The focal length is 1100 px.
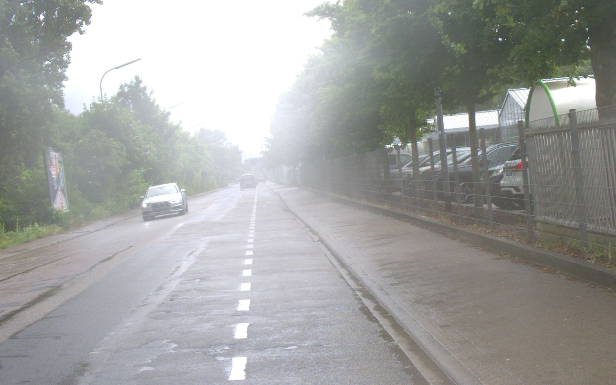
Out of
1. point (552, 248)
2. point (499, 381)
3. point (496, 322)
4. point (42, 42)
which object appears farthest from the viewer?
point (42, 42)

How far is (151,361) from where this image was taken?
909cm

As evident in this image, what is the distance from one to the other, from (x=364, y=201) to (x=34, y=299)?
2604cm

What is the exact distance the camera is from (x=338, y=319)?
11.2m

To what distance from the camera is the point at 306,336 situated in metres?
10.1

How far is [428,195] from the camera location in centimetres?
2450

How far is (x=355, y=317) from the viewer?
11.5 m

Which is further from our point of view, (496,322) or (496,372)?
(496,322)

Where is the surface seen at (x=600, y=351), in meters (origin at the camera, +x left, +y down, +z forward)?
(-2.17, 1.19, 8.09)

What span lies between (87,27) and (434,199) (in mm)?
27627

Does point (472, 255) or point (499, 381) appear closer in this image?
point (499, 381)

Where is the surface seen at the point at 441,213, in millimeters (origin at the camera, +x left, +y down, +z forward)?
(-2785, 507, 22578)

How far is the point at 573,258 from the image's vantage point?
12.7 m

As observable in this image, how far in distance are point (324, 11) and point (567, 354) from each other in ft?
67.3

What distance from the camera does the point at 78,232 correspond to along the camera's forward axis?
47.0 meters

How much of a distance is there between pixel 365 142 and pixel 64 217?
12.9 m

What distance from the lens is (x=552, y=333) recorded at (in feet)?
29.4

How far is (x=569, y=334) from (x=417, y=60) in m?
12.2

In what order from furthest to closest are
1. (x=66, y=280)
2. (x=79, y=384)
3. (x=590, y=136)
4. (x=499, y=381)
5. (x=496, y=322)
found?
1. (x=66, y=280)
2. (x=590, y=136)
3. (x=496, y=322)
4. (x=79, y=384)
5. (x=499, y=381)

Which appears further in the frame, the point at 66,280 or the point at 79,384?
the point at 66,280

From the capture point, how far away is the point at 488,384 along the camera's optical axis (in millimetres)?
7334

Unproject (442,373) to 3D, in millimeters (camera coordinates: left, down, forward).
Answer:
(-1016, 1370, 8187)

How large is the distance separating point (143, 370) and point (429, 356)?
2.27 metres
